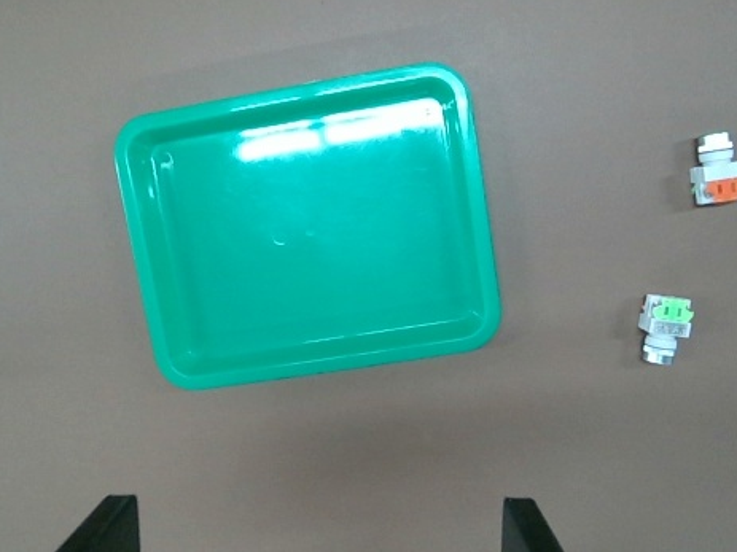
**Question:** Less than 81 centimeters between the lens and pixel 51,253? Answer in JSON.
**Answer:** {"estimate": true}

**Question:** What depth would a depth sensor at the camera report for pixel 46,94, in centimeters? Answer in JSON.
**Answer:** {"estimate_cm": 60}

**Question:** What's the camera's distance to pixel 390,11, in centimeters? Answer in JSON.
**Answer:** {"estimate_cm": 57}

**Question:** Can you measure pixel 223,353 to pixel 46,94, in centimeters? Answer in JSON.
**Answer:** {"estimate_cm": 31}

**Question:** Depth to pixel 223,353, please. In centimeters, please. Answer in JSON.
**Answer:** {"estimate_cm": 62}

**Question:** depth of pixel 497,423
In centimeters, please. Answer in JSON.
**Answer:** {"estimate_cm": 61}

